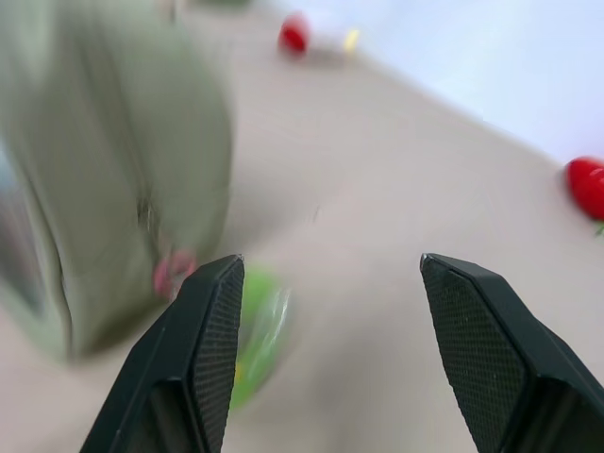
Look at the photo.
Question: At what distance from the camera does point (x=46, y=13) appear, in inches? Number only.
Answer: 4.4

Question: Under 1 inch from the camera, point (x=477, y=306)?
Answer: No

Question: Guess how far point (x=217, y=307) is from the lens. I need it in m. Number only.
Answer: 0.074

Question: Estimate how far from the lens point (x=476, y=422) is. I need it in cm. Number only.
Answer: 7.3

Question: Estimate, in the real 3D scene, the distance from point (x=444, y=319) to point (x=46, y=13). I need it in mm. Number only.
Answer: 142

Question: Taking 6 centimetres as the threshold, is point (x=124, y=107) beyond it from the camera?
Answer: Yes

